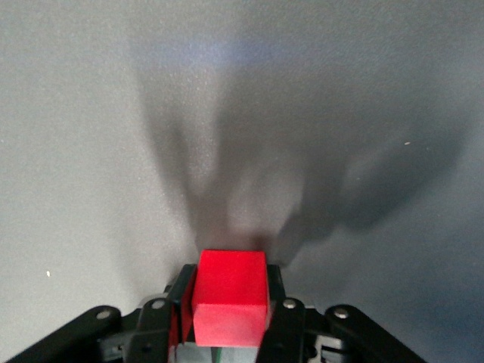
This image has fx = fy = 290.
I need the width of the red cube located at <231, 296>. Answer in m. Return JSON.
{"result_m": 0.03}
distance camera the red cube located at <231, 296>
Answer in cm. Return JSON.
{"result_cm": 13}
